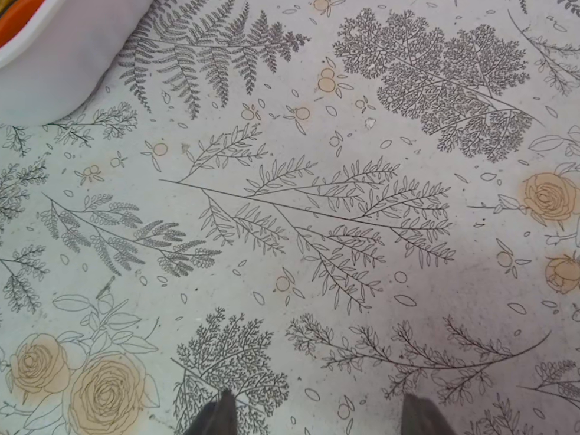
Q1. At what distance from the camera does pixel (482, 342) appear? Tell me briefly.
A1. About 19.4 centimeters from the camera.

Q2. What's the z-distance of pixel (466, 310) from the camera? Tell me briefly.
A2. Around 19.8 centimeters.

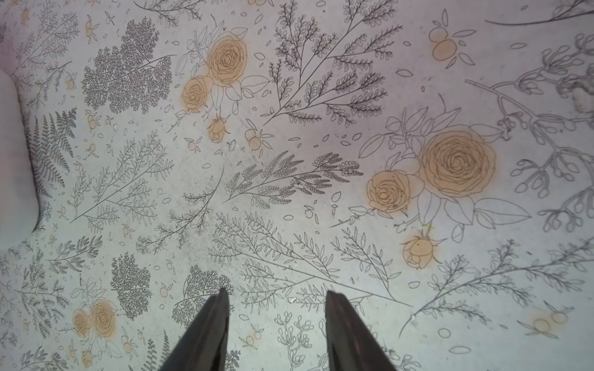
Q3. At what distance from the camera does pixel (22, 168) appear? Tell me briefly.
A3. About 28.3 centimeters from the camera.

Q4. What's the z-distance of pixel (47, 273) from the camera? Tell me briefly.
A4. Around 29.3 centimeters.

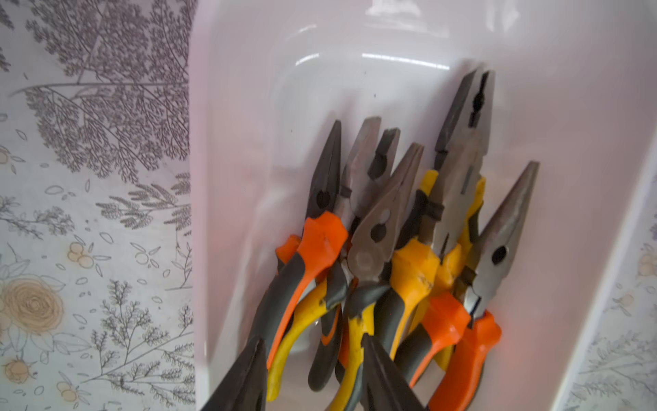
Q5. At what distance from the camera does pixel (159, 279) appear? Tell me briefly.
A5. About 15.3 centimeters from the camera.

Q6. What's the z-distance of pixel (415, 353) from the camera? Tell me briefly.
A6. Around 11.9 centimeters.

